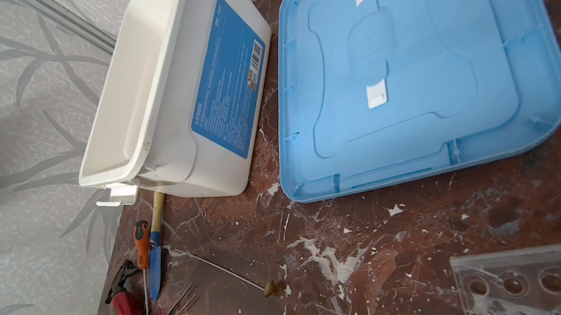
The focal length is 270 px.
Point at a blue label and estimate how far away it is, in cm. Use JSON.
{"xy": [229, 80], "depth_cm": 36.3}
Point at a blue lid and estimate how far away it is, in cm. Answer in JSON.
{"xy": [425, 80], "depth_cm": 25.0}
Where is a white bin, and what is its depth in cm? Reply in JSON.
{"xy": [174, 126], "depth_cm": 29.5}
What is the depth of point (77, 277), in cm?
71.7
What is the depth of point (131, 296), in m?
0.54
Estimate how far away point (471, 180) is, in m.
0.21
